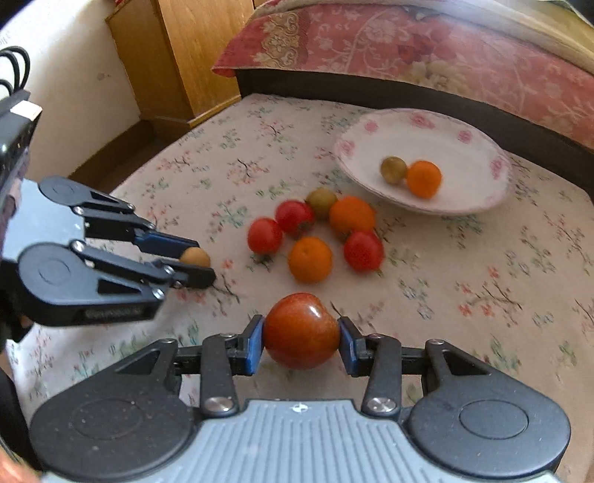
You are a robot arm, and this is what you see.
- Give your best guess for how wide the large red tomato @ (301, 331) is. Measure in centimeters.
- About 3.5 cm.
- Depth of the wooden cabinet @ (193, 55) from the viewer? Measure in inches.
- About 24.4 in.
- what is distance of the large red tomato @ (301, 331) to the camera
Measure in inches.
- About 4.7 in.
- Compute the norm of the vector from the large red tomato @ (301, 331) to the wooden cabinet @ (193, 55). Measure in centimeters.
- About 86.9 cm.
